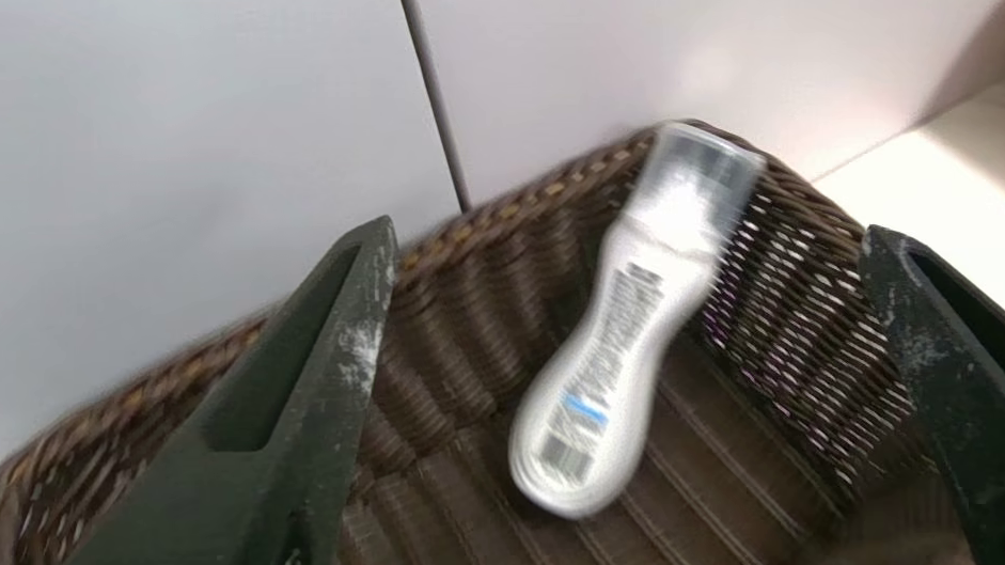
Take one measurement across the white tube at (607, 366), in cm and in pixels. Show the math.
Real size ~ 15.2 cm
Edges: (548, 509), (705, 133)
Size in the image = sqrt((705 - 548)**2 + (509 - 133)**2) = 407 px
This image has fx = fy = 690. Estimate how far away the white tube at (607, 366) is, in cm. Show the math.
Depth = focal length * real size / size in the image = 690 * 15.2 / 407 = 25.8 cm
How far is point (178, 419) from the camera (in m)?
0.23
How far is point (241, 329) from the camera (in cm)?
23.8
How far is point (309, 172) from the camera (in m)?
0.22
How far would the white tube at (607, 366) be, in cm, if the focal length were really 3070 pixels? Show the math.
Depth = focal length * real size / size in the image = 3070 * 15.2 / 407 = 114.7 cm
